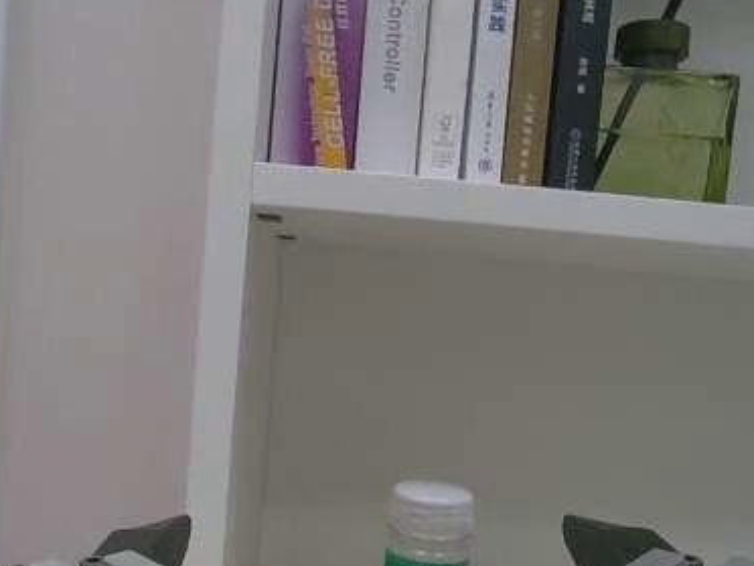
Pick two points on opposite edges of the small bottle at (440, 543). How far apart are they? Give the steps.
Real span ≈ 3.7 cm
Opposite edges: (388, 538), (469, 546)
Span in pixels = √((469 − 388)² + (546 − 538)²) = 81 px
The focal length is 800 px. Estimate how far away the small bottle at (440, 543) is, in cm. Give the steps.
Distance from the camera = focal length × real span ÷ span in pixels = 800 × 3.7 ÷ 81 = 36.5 cm
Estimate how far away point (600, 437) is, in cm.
58.6
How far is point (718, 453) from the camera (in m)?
0.59
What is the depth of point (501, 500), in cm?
58.9
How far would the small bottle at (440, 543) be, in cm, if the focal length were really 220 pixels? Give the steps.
Distance from the camera = focal length × real span ÷ span in pixels = 220 × 3.7 ÷ 81 = 10.0 cm
